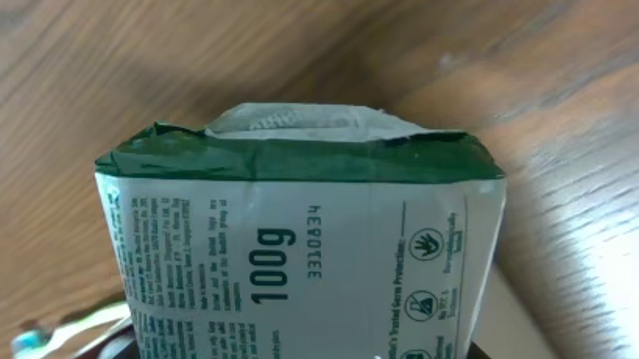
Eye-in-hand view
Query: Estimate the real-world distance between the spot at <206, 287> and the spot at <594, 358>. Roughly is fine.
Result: 20 cm
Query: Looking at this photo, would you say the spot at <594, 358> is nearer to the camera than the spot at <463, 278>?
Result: No
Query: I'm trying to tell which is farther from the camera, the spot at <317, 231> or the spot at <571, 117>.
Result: The spot at <571, 117>
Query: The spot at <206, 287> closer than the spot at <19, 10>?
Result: Yes
